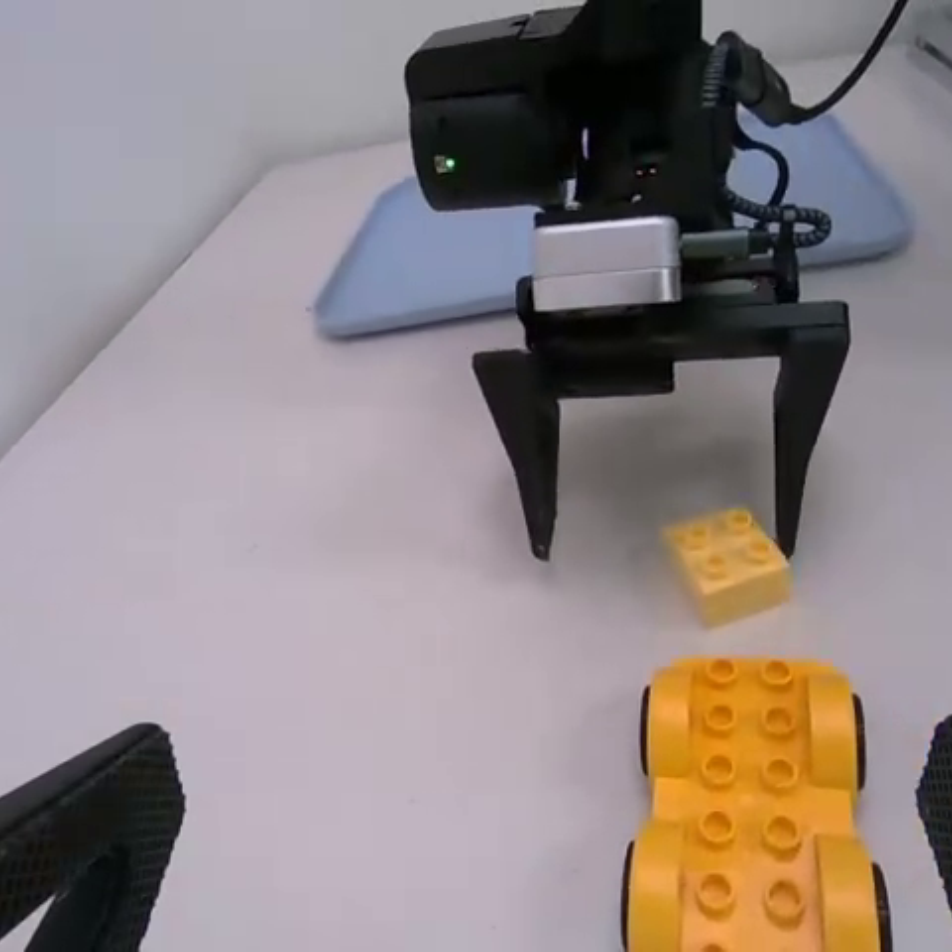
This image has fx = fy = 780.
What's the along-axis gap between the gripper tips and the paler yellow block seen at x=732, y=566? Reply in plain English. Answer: To be level with the paler yellow block seen at x=732, y=566, the gripper must still advance 159 millimeters.
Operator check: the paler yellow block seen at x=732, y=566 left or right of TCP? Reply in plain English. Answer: Measured against the claw, the paler yellow block seen at x=732, y=566 lies right.
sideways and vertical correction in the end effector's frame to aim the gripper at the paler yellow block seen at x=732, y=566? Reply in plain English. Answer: To center the paler yellow block seen at x=732, y=566 on the tool axis, the gripper moves 64 millimeters to the right and 72 millimeters down.
